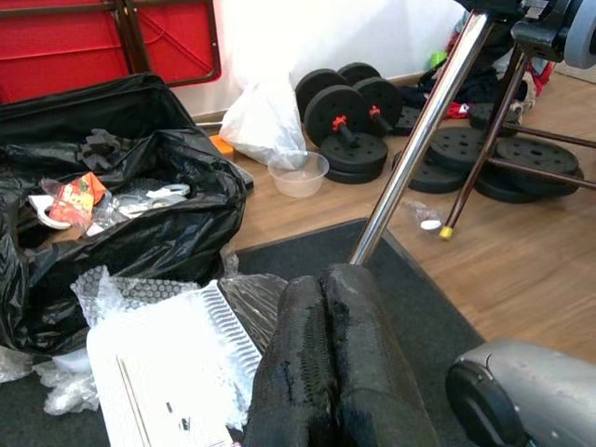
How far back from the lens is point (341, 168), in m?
1.093

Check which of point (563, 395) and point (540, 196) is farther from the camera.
point (540, 196)

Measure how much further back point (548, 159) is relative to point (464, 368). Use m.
0.620

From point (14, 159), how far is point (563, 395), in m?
0.964

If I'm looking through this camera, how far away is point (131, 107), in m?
0.877

